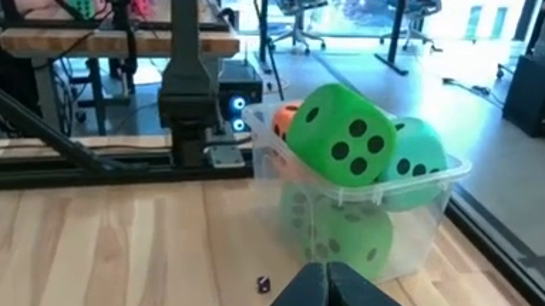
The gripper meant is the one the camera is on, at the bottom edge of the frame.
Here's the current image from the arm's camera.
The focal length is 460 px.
Query: Based on this wrist cam shot, is the tub @ (x=421, y=227) left of where the TCP is now? Format: JSON
Result: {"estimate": false}
Query: Estimate how much forward motion is left before the fingertips draw level with the tub @ (x=421, y=227). Report lengths in metres. Format: JSON
Result: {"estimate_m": 0.386}
